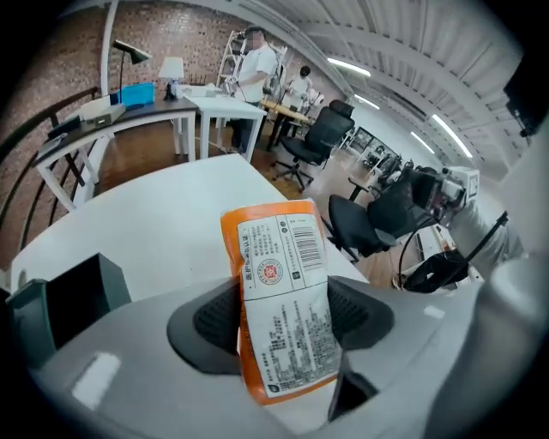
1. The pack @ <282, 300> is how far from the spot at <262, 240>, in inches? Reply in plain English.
The vector from the spot at <262, 240> to the pack @ <282, 300> has a length of 1.5 in.
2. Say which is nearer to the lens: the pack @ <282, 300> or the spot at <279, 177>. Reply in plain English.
Weighing the pack @ <282, 300> against the spot at <279, 177> for camera distance, the nearer is the pack @ <282, 300>.
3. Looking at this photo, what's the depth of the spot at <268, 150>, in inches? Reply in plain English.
Measured from the camera, the spot at <268, 150> is 80.7 in away.
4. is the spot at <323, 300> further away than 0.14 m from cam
no
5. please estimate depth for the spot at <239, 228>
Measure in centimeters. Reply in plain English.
Looking through the camera, the spot at <239, 228> is about 8.7 cm away.
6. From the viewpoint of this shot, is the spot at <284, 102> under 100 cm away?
no
